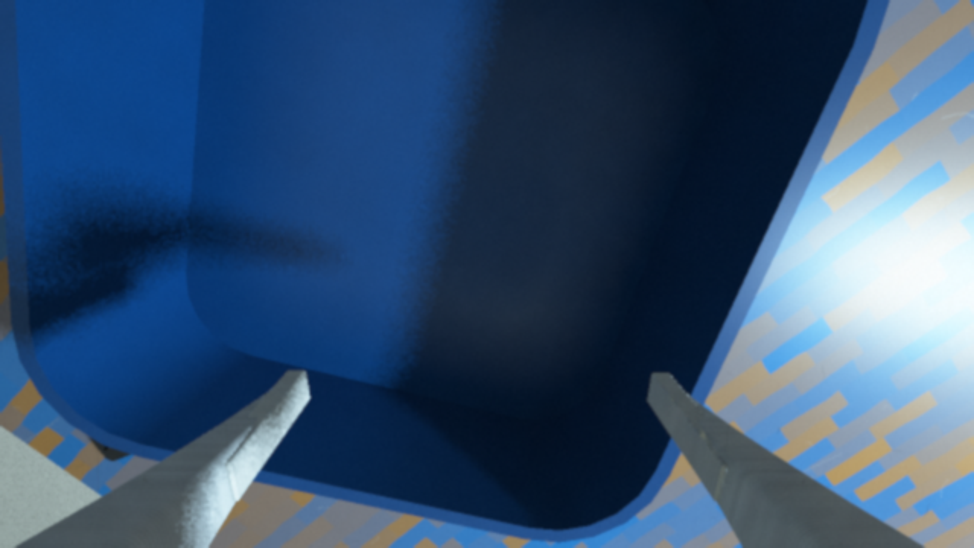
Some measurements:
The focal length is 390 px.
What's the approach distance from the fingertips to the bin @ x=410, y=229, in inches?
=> 3.3 inches
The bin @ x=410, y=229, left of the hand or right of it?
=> Left
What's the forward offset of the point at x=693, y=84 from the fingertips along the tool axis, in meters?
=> 0.085 meters
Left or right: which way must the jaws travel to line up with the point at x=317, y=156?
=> Left
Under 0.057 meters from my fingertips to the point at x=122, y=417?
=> No
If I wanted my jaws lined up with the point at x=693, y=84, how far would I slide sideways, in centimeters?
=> Right by 9.3 centimeters
